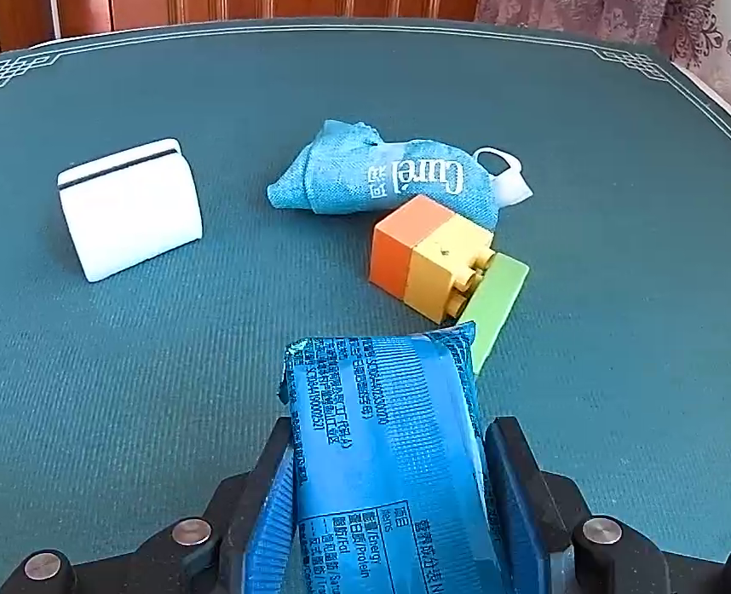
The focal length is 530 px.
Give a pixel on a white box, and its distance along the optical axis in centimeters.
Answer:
(130, 207), 20.6 centimeters

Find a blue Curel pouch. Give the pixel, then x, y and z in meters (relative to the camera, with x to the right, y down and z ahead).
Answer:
(390, 186), at (0.011, -0.049, 0.228)

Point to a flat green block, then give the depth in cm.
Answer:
(497, 301), 18.8 cm

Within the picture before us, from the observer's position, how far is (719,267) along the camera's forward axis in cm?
25.5

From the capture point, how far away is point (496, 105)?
1.186 ft

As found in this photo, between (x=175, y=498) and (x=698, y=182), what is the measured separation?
375 millimetres

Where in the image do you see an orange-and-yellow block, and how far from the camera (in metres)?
(428, 262), 0.198 metres

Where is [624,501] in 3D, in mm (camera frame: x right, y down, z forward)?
(92, 74, 162)

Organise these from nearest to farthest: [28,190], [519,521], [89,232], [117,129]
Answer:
[519,521], [89,232], [28,190], [117,129]

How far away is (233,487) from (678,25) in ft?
2.358

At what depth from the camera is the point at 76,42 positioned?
0.434 meters

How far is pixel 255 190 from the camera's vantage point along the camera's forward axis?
0.891 feet

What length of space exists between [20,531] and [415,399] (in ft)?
0.481

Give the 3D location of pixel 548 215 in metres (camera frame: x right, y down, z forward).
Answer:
(0.100, -0.045, 0.274)

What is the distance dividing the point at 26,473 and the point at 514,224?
9.92 inches

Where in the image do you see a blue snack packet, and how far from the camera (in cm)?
[399, 505], 9.8 cm

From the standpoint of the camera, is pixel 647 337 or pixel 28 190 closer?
pixel 647 337

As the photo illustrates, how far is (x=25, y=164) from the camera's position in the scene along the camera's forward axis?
28.5cm

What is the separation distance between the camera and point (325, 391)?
114mm

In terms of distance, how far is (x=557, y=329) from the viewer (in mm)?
217

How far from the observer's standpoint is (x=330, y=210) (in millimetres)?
242

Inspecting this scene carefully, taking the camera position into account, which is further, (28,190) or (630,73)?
(630,73)
